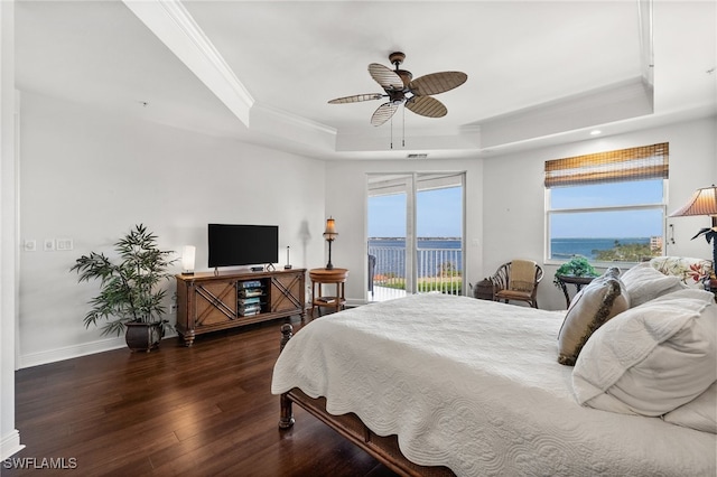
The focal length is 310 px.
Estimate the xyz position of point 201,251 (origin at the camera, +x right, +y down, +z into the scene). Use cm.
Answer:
(-203, 17, 396)

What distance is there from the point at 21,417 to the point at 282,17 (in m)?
3.24

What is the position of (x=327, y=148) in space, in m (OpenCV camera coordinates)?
(-0.47, -1.38, 4.71)

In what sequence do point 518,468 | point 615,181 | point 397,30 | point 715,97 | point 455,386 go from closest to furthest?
point 518,468 < point 455,386 < point 397,30 < point 715,97 < point 615,181

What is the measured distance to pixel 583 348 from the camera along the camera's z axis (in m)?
1.21

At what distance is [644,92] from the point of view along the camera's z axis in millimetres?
3229

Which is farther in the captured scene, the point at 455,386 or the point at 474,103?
the point at 474,103

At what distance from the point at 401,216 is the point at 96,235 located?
13.5ft

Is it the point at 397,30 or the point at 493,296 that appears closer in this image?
the point at 397,30

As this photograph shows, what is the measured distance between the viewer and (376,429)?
1415 millimetres

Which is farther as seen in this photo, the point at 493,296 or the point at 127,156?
the point at 493,296

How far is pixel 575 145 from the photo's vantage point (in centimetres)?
422

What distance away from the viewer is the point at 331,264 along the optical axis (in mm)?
4977

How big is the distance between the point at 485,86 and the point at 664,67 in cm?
140

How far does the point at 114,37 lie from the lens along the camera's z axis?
2.03 m

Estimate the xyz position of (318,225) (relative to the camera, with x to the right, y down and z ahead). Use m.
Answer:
(-0.69, -0.22, 5.33)

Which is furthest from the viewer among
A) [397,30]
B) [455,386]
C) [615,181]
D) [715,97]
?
[615,181]

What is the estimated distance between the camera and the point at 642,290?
1556 millimetres

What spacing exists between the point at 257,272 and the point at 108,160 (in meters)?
2.01

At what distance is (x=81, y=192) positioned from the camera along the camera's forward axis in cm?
313

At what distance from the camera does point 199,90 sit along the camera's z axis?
2.77m

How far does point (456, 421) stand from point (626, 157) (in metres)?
4.32

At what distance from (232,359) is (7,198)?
204cm
